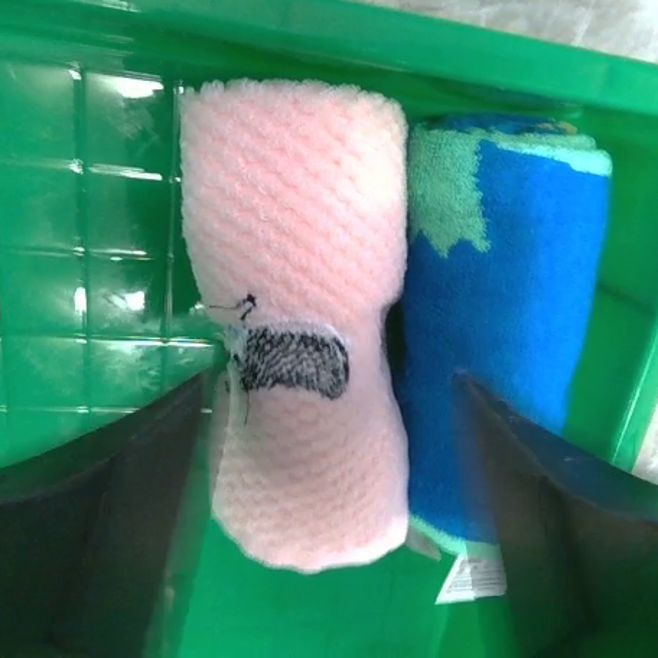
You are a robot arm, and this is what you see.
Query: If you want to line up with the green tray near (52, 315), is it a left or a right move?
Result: Left!
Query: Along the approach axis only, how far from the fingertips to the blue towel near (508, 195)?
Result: 3.7 centimetres or so.
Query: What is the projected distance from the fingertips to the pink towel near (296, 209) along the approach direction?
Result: Close to 2.3 centimetres.
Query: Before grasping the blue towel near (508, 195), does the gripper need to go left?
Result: no
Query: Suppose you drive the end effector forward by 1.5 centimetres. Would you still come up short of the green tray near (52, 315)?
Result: yes
